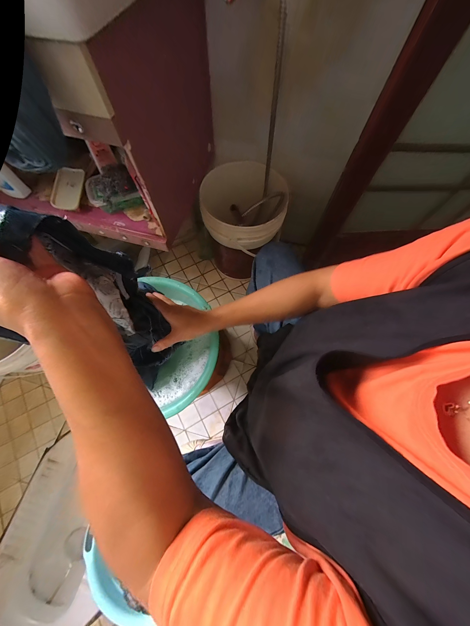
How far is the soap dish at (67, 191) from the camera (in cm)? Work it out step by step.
Opposite edges: (72, 168), (62, 210)
Real size ~ 12.2 cm
Apparent size = sqrt((72 - 62)**2 + (210 - 168)**2) = 43 px
Focal length ~ 210 px
Depth = focal length * real size / apparent size = 210 * 12.2 / 43 = 59.6 cm
